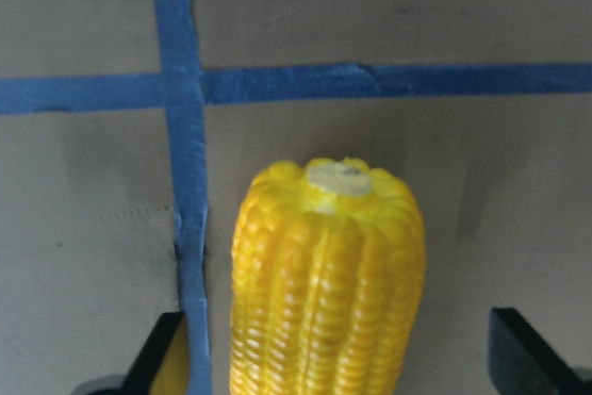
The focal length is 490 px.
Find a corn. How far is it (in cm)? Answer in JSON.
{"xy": [329, 248], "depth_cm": 11.3}
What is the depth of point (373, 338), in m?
0.120
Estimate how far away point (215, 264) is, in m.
0.162
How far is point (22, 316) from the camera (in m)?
0.158
